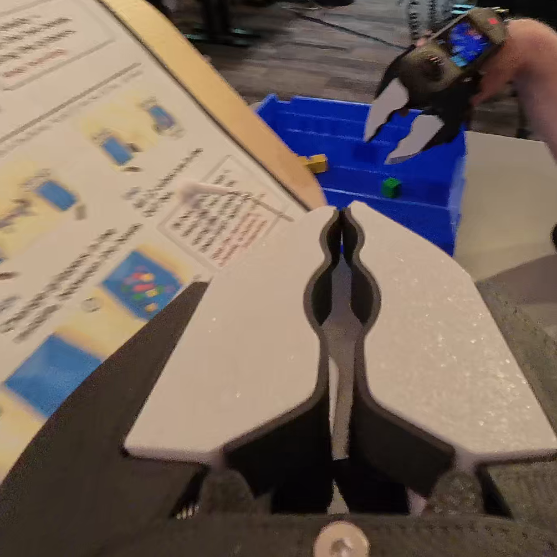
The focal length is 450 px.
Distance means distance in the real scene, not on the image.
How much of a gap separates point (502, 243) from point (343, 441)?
0.325 m

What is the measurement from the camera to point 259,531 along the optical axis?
0.054m

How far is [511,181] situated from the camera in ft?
2.014

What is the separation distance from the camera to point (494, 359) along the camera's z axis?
0.073 metres

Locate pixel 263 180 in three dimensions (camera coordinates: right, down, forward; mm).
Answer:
(-8, -72, 320)

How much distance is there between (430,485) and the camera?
0.223ft

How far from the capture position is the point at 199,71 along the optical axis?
0.320 meters

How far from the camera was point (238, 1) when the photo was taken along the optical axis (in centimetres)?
386.8

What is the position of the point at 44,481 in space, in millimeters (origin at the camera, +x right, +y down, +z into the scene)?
(-30, 26, 67)

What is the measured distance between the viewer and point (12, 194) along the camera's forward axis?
0.222 m

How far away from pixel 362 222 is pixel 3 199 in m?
0.181

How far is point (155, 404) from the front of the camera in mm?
74

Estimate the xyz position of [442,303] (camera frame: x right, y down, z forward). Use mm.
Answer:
(33, 5, 85)

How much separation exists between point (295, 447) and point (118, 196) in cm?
21.3

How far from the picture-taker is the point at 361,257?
99 millimetres
